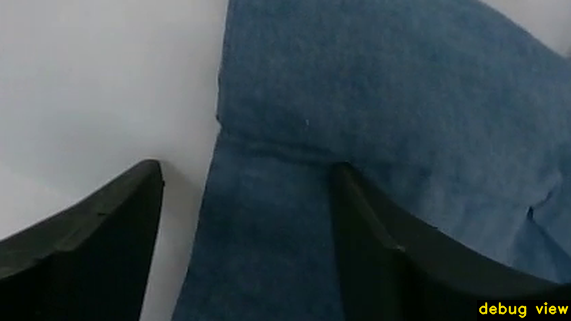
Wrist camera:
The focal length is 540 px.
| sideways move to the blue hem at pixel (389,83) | 1.6 inches to the right |
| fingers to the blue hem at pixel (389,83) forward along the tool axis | 1.0 inches |
